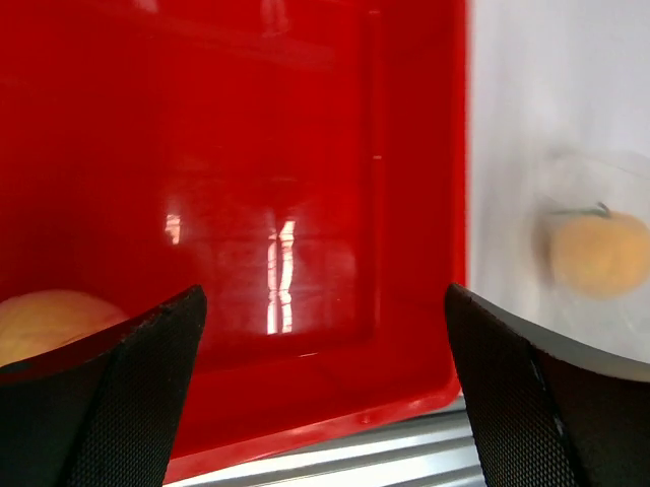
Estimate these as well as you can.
Would the spot at pixel (533, 107) be farther from the viewpoint than the pale fruit at (46, 319)? Yes or no?
Yes
Let me know the depth of the spot at pixel (513, 345). Tell me briefly.
It's about 9.4 cm away.
Quick one: depth of the spot at pixel (104, 341)? Tell me briefly.
9.2 cm or so.
Report the depth value at the spot at pixel (376, 393). Tell me briefly.
Around 23.6 cm.
